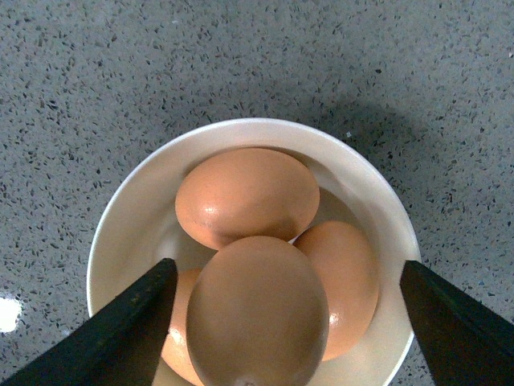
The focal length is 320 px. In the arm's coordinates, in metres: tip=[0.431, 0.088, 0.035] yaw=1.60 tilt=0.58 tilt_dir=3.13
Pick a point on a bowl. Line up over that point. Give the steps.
Bowl: pixel (140, 232)
Going straight down, the gripper lands at: (282, 268)
Offset right in the image ≈ -0.055 m
Offset up in the image ≈ 0.009 m
Image right, in the arm's axes = (cos(yaw), sin(yaw)) = (cos(1.60), sin(1.60)) = (-0.029, 1.000)
Image up, in the arm's axes = (-sin(yaw), cos(yaw)) = (-1.000, -0.029)
Move = offset right * image right + offset up * image up = -0.055 * (-0.029, 1.000) + 0.009 * (-1.000, -0.029) = (-0.007, -0.055) m
Target = tip + move = (0.431, 0.088) + (-0.007, -0.055) = (0.424, 0.033) m
Length of the move = sqrt((-0.007)^2 + (-0.055)^2) = 0.055 m
Lined up before the move (within 0.02 m)? 0.055 >= 0.02, so no
